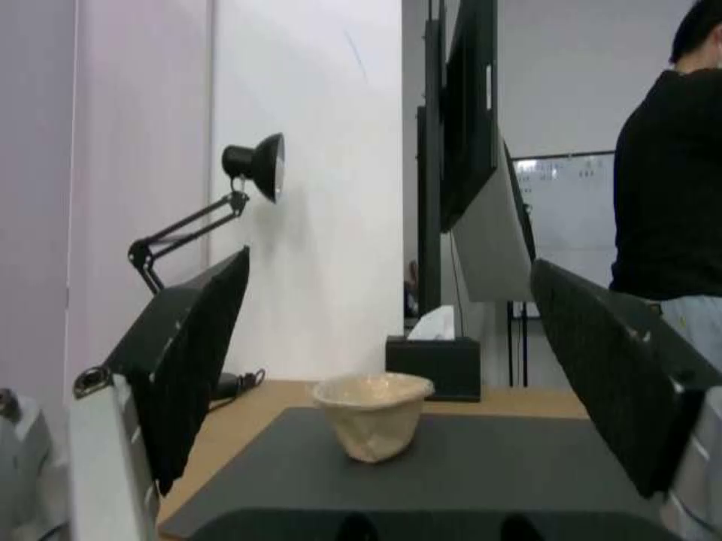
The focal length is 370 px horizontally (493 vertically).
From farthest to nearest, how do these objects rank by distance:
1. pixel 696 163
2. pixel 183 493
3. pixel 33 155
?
pixel 696 163, pixel 33 155, pixel 183 493

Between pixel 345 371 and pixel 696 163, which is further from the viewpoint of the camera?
pixel 696 163

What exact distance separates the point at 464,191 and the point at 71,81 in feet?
3.685

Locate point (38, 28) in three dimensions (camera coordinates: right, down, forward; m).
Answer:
(-0.803, -0.457, 0.910)

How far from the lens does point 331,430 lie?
584 millimetres

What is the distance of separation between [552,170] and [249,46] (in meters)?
2.433

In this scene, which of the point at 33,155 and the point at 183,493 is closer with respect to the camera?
the point at 183,493

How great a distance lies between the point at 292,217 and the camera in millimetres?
979

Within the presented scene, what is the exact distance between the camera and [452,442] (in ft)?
1.752

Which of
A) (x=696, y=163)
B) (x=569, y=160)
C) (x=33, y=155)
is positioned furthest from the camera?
(x=569, y=160)

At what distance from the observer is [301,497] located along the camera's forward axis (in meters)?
0.393

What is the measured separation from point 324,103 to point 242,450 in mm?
714

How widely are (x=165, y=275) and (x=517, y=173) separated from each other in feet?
8.249

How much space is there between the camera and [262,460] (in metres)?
0.474

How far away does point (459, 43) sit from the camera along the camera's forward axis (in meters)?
1.041

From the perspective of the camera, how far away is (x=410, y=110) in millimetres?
3090

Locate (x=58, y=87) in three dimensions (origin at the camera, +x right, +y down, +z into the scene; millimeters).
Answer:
(-801, -368, 964)

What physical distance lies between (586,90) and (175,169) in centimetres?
306.7

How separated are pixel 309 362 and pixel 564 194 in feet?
8.107

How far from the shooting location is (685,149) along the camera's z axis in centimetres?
116.6

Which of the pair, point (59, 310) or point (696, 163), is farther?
point (696, 163)

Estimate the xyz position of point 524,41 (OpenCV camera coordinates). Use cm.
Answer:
(134.3, -139.9, 293.4)

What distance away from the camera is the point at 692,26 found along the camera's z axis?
4.100 feet
